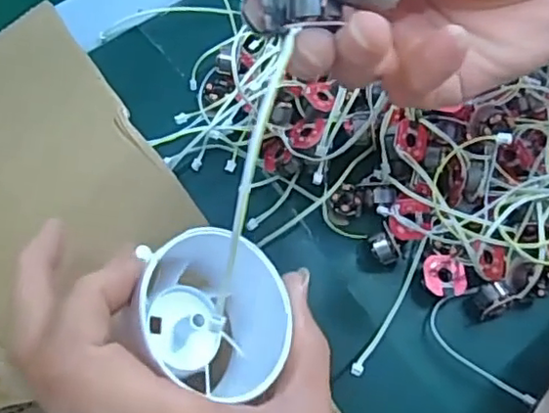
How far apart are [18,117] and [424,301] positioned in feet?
0.684

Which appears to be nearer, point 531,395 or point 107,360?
point 107,360

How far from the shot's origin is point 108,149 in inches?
9.92

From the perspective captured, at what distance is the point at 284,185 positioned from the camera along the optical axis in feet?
1.045

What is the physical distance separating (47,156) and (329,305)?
14.9 cm

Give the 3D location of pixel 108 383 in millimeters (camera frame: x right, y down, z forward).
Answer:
(-40, 41, 147)

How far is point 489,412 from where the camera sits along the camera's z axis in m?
0.297

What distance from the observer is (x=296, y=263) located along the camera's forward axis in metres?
0.309

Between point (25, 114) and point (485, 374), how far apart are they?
0.783 feet

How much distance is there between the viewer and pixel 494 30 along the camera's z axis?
0.208 m

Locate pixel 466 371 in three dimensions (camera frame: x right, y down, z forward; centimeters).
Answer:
(8.6, 7.4, 30.0)

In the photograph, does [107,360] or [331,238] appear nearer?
[107,360]

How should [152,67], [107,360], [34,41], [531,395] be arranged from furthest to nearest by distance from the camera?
[152,67]
[531,395]
[34,41]
[107,360]

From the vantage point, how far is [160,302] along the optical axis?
0.657 feet

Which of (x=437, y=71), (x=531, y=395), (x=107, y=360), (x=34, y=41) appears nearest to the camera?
(x=107, y=360)

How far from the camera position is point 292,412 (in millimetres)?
177

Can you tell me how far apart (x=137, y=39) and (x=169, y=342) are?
20.3 centimetres

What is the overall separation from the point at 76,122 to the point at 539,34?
7.12 inches

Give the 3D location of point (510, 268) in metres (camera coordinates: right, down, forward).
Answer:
(0.112, 0.028, 0.313)

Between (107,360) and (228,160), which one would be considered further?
(228,160)

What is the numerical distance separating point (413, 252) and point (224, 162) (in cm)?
10.4

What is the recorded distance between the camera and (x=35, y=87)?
0.259m

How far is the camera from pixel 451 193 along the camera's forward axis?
0.308 m
